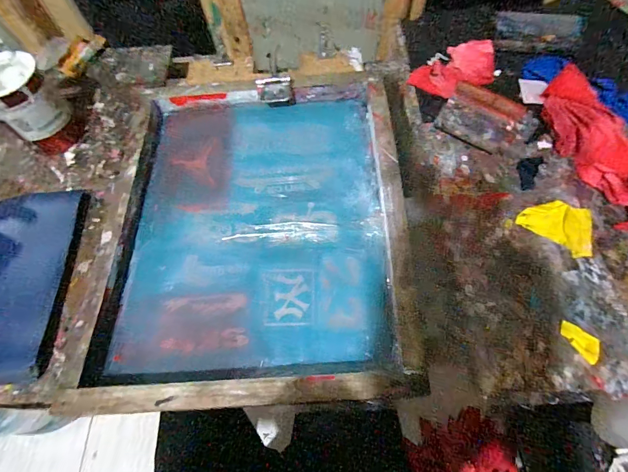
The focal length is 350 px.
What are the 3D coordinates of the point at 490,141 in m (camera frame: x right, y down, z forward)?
(0.290, -0.156, 0.583)

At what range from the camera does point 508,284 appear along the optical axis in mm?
510

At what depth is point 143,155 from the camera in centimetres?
62.3

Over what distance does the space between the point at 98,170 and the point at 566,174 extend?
81.7 centimetres

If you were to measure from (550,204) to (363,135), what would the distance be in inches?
12.61

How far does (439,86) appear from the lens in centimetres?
65.8

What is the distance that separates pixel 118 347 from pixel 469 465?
0.87m

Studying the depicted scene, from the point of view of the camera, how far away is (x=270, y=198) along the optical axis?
0.59m

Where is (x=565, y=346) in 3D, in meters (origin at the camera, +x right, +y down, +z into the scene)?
(0.326, 0.143, 0.460)

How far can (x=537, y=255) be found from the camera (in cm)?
52.5

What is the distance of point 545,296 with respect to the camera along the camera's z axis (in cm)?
49.9

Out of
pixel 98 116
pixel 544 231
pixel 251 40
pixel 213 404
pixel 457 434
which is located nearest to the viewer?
pixel 213 404

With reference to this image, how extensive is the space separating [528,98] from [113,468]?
1.42 m

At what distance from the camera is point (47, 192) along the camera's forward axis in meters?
0.61

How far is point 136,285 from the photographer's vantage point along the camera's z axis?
0.53 metres

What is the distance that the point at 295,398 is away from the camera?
426 millimetres

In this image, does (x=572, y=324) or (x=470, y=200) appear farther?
(x=470, y=200)

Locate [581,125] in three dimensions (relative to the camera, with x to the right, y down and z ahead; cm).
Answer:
(42.6, -17.6, 56.3)

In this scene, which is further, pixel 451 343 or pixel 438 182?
pixel 438 182

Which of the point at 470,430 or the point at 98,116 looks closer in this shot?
the point at 98,116

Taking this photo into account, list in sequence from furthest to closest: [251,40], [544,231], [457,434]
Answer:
[457,434], [251,40], [544,231]

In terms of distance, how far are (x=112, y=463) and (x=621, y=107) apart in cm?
150.9

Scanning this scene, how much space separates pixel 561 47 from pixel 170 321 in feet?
2.82
